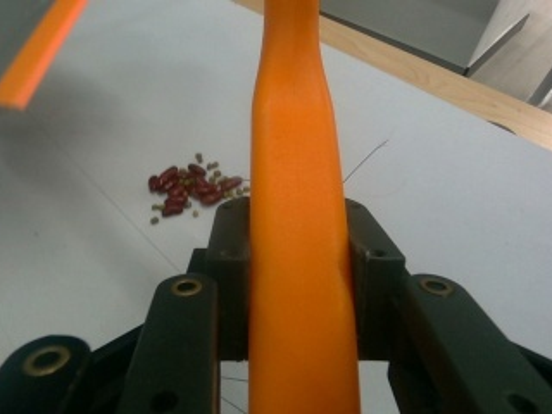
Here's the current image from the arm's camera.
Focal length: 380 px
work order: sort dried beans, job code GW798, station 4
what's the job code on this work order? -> it's GW798
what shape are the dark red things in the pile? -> they're small and oval, kind of like kidney beans.
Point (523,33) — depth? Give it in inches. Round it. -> Approx. 80 inches.
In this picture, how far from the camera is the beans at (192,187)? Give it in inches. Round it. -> Approx. 11 inches.
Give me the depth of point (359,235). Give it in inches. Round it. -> Approx. 3 inches.
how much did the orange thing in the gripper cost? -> can't tell from the photo
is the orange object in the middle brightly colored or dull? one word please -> bright
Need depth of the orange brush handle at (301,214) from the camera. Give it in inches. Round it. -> Approx. 3 inches.
